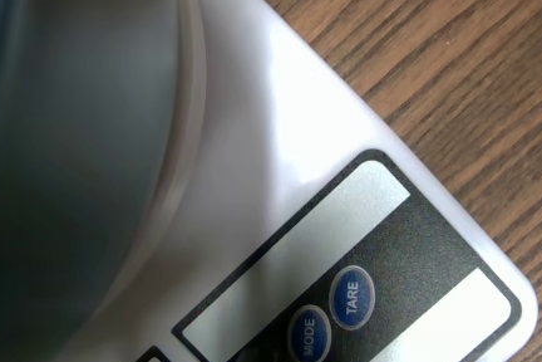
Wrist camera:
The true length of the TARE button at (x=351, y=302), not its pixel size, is 1.6 centimeters.
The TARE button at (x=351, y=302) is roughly 1.1 centimeters across.
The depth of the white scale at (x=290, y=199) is 9.9 centimeters.
